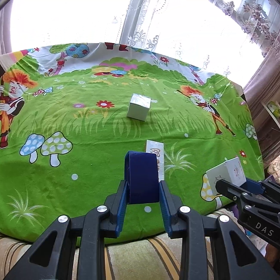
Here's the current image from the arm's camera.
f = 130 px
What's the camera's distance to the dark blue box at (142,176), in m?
0.113m

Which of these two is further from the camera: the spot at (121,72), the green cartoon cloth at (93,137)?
the spot at (121,72)

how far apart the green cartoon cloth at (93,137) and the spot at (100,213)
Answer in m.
0.166m

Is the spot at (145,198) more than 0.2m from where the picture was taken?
no

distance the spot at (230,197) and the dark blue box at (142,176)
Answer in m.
0.110m

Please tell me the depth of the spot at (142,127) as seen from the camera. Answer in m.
0.262m

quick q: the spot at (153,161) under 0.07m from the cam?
no

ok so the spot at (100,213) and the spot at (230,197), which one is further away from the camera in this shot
the spot at (230,197)

